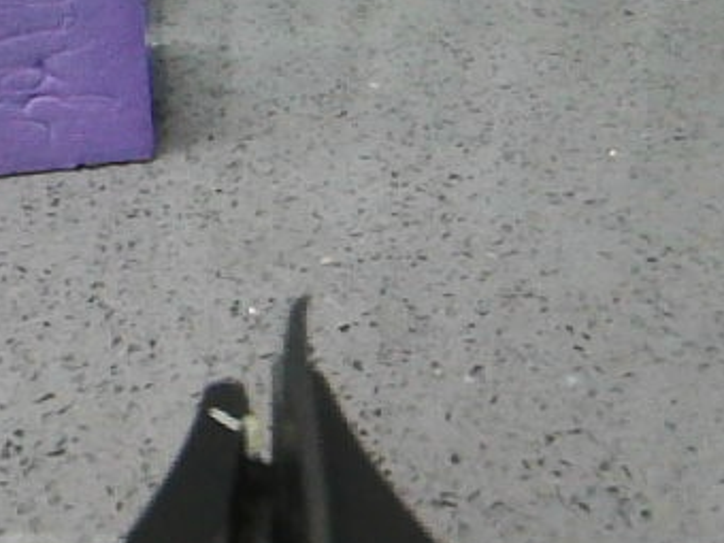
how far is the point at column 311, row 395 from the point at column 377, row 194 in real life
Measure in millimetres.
159 millimetres
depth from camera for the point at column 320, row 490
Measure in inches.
3.5 inches
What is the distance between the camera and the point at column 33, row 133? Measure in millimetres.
253 millimetres
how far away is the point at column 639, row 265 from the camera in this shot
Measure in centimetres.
24.6 centimetres
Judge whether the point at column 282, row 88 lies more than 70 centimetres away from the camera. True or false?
false
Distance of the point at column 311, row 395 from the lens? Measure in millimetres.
107 millimetres
